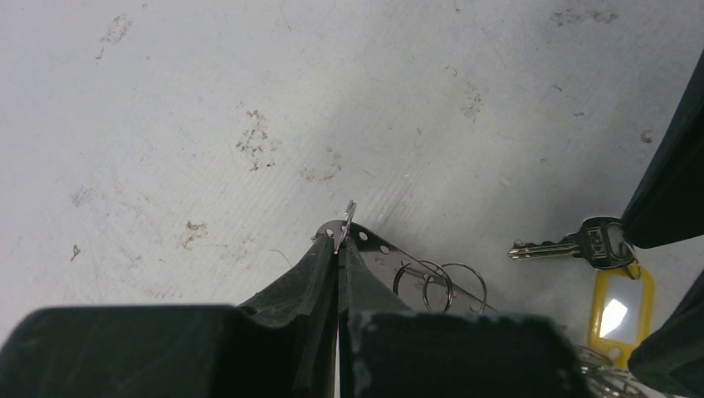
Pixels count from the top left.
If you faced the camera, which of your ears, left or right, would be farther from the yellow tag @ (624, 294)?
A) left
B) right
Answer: B) right
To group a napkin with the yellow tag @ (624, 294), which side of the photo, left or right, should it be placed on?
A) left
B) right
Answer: B) right
